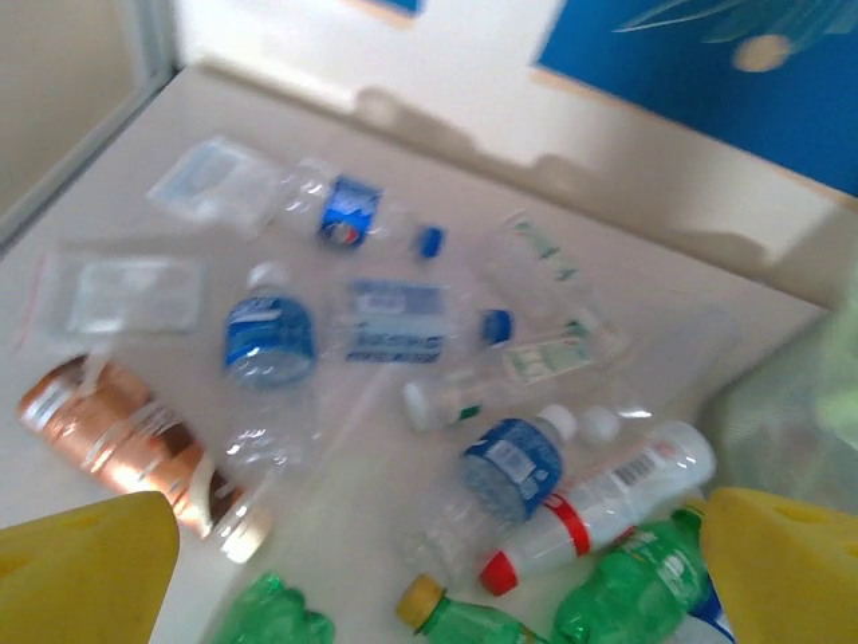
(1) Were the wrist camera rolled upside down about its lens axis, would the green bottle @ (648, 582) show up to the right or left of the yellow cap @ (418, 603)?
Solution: left
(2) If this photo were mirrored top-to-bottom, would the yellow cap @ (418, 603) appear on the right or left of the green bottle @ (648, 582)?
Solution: left
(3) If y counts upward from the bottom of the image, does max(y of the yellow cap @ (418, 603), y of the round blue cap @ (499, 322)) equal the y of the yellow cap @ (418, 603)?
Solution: no
